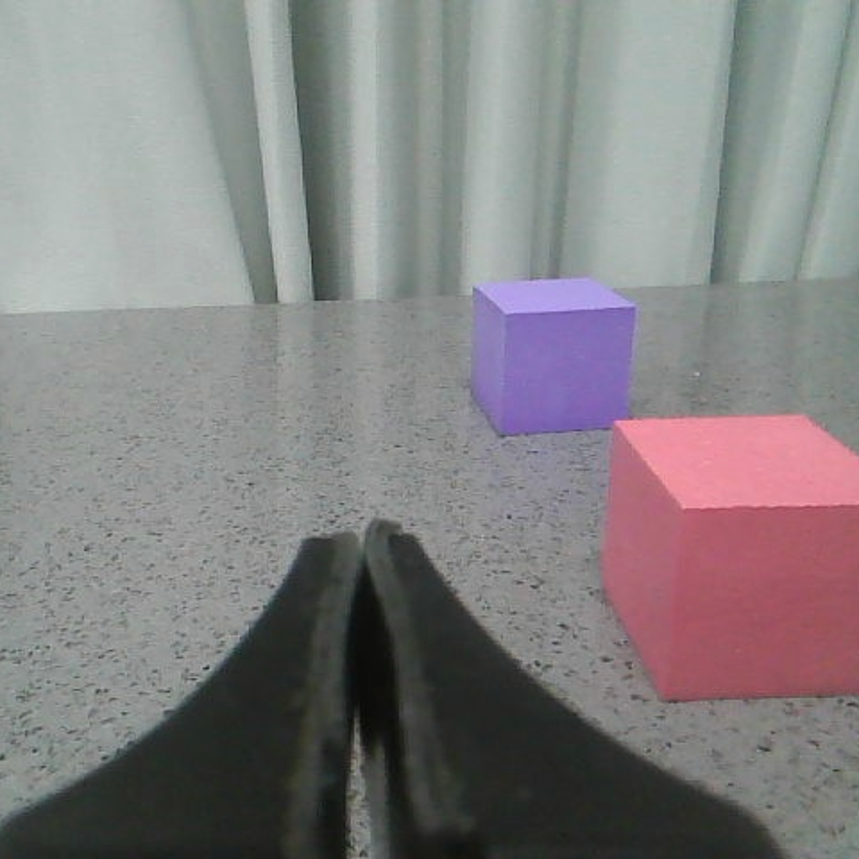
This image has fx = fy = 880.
For a two-finger grasp, how wide is the purple block near (553, 353)? A rough figure will do.
8 cm
Can you see whether the pink-red block near (750, 548) or the purple block near (553, 353) is farther from the camera?
The purple block
